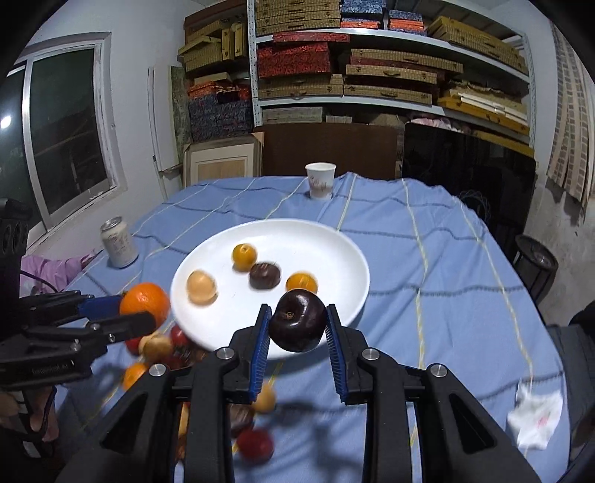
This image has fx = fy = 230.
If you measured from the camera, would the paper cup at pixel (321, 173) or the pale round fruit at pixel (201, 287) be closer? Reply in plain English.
Between the paper cup at pixel (321, 173) and the pale round fruit at pixel (201, 287), the one closer to the camera is the pale round fruit.
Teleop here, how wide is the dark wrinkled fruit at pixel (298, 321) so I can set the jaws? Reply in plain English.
A gripper closing on the dark wrinkled fruit at pixel (298, 321) needs an opening of about 2.7 cm.
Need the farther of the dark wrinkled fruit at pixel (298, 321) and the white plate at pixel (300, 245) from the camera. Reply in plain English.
Looking at the dark wrinkled fruit at pixel (298, 321) and the white plate at pixel (300, 245), the one further back is the white plate.
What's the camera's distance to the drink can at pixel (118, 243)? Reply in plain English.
Looking through the camera, the drink can at pixel (118, 243) is about 33.6 cm away.
